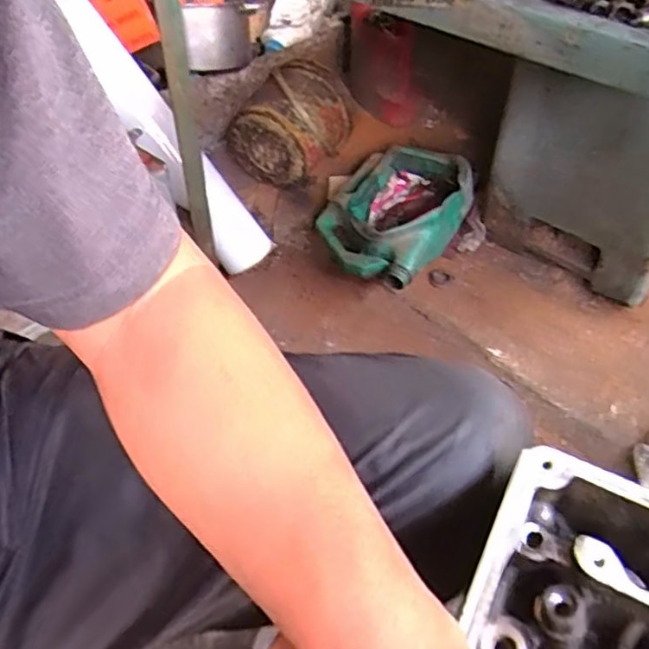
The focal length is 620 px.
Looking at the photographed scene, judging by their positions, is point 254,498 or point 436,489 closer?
point 254,498

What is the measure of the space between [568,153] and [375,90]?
633 mm

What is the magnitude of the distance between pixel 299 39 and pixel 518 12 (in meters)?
1.02

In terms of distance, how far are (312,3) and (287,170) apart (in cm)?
52.5

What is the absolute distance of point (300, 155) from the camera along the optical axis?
1.19 metres

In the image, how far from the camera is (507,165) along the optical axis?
3.393 ft

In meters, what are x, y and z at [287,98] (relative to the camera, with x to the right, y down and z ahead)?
(-0.069, -0.425, 1.167)

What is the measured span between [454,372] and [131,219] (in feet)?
0.60

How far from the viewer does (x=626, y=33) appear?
46.6 cm

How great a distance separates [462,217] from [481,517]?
36.29 inches

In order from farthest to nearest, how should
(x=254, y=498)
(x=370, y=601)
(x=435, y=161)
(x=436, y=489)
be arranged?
1. (x=435, y=161)
2. (x=436, y=489)
3. (x=254, y=498)
4. (x=370, y=601)

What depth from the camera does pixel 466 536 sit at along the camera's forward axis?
0.30 metres

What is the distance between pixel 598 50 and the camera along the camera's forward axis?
47.1 cm

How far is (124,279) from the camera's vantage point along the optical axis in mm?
273

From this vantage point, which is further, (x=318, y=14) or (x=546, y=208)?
(x=318, y=14)

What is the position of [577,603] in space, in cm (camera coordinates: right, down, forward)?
(11.1, 12.1, 26.9)

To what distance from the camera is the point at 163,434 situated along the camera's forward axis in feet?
0.88

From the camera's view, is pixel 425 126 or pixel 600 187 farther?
pixel 425 126

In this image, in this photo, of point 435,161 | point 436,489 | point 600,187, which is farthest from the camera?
point 435,161

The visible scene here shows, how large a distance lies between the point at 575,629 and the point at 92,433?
265 millimetres

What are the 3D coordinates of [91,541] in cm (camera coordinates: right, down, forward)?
(-12.1, 11.3, 34.6)

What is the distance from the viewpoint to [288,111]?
3.782ft

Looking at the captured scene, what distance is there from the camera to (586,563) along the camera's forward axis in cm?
27.4
